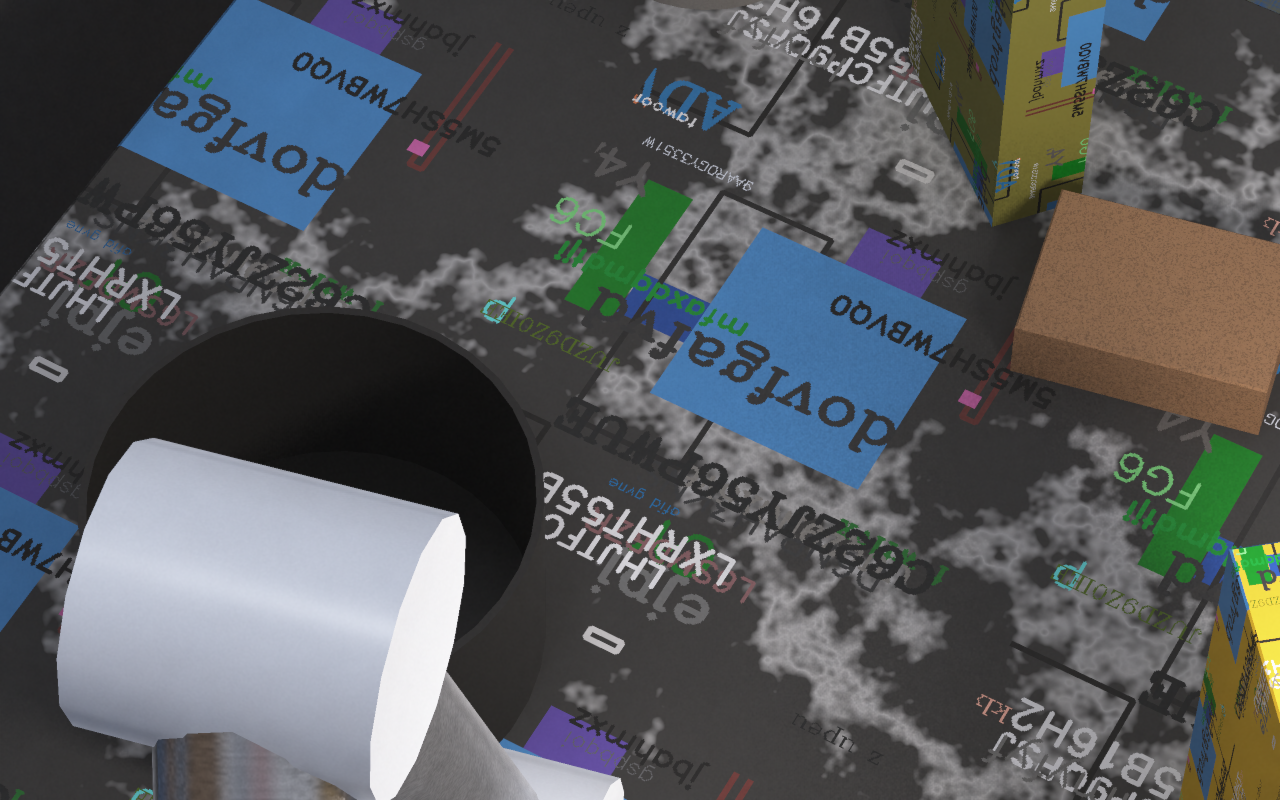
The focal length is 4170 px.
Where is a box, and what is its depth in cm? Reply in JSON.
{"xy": [1153, 312], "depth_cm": 163.7}
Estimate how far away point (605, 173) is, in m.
1.717
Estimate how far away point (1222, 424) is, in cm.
164.2
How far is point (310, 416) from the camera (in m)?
1.618
